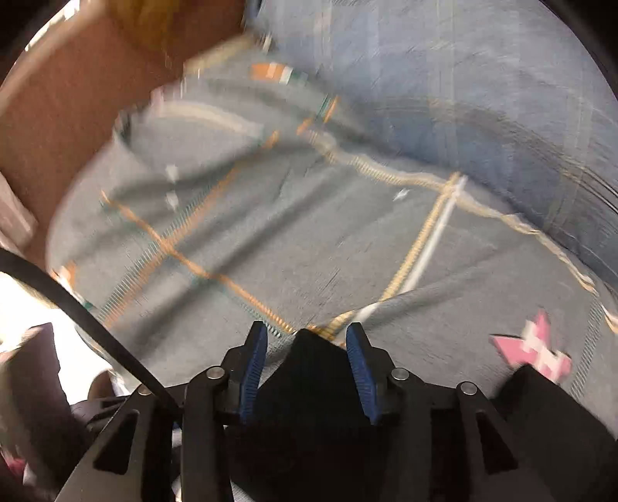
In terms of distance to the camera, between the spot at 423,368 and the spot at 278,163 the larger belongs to the spot at 278,163.
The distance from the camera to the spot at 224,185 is 218 mm.
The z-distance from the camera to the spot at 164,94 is 250 mm.
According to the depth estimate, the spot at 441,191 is 200 mm from the camera.
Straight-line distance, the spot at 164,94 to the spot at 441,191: 409 mm.
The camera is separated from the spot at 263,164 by 225 mm.
